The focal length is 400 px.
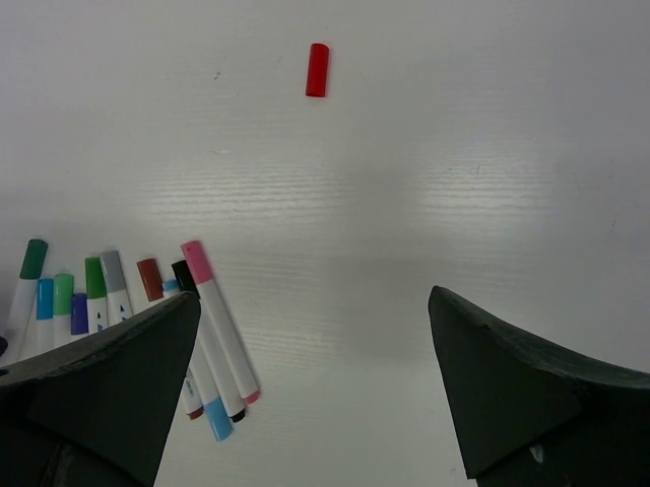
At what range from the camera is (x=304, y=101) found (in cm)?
25.8

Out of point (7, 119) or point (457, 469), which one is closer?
point (457, 469)

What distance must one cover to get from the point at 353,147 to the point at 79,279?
0.749 feet

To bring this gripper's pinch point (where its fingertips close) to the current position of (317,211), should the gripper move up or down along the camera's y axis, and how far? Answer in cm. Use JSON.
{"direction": "up", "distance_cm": 4.2}

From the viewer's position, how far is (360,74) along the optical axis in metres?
0.25

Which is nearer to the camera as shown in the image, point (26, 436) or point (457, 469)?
point (26, 436)

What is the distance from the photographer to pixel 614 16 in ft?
0.73

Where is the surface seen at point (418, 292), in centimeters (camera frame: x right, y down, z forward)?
(5.9, 3.0, 26.0)

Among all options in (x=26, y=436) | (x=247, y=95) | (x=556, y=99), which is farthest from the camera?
(x=247, y=95)

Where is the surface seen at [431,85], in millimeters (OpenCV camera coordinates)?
(64, -98, 244)

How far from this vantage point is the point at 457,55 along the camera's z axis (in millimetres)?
239

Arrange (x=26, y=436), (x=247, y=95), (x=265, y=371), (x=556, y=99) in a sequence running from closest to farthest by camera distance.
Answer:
(x=26, y=436) → (x=556, y=99) → (x=247, y=95) → (x=265, y=371)

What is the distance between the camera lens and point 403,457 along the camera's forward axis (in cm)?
27.4

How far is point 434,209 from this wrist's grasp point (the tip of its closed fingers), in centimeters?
13.3

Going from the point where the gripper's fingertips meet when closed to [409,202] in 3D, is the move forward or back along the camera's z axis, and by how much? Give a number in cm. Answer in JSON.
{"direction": "forward", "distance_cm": 10.5}

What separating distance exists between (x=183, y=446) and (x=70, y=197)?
0.677ft

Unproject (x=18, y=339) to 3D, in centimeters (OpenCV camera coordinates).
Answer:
(-24.6, 7.4, 31.6)

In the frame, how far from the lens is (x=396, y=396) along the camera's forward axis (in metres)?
0.27

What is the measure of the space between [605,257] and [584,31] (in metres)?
0.13

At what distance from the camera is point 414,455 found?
0.27 meters

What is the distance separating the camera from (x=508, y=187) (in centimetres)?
24.3

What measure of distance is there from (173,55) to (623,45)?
0.28 meters

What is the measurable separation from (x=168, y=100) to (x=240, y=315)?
0.16 m

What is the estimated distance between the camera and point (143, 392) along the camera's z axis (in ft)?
0.34

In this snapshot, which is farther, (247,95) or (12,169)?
(12,169)

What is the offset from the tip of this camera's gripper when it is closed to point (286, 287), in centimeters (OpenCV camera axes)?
(-2.2, 0.9, 12.5)

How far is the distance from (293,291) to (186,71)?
0.17m
